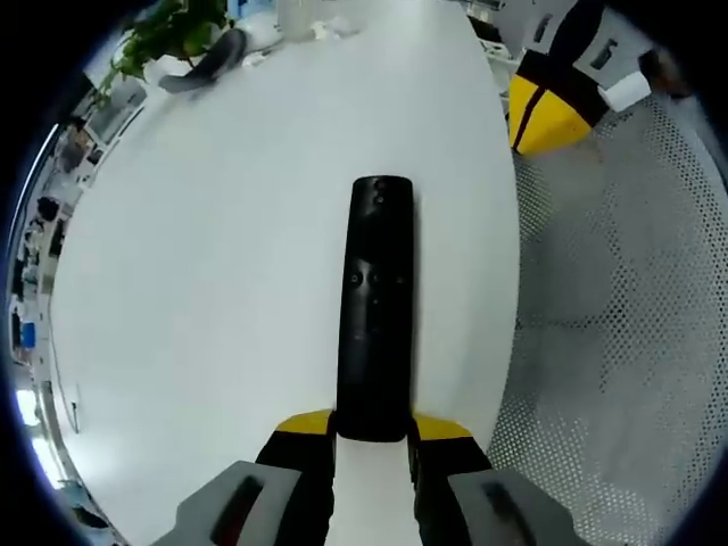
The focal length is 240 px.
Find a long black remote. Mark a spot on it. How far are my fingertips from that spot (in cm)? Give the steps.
Where the fingertips would meet: at (371, 385), depth ≈ 12.4 cm
Long black remote: at (375, 330), depth ≈ 10.8 cm
Forward = object depth - fingertip depth = 10.8 - 12.4 = -1.6 cm
Right of the fingertips ≈ 0.2 cm
Down from the fingertips ≈ -3.3 cm
Distance = sqrt(forward^2 + right^2 + down^2) = sqrt((-1.6)^2 + 0.2^2 + (-3.3)^2) = 3.7 cm
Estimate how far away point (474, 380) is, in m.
0.123
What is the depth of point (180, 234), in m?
0.152
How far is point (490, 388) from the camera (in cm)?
12.1
